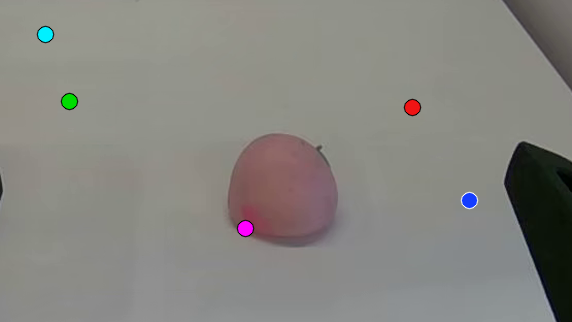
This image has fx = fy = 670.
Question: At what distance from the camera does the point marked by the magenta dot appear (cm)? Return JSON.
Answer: {"answer_cm": 41.0}

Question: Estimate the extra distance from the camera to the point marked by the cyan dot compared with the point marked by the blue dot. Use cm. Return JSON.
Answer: {"answer_cm": 16.6}

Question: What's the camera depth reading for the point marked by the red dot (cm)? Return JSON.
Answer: {"answer_cm": 52.3}

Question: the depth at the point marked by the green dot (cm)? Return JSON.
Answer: {"answer_cm": 51.7}

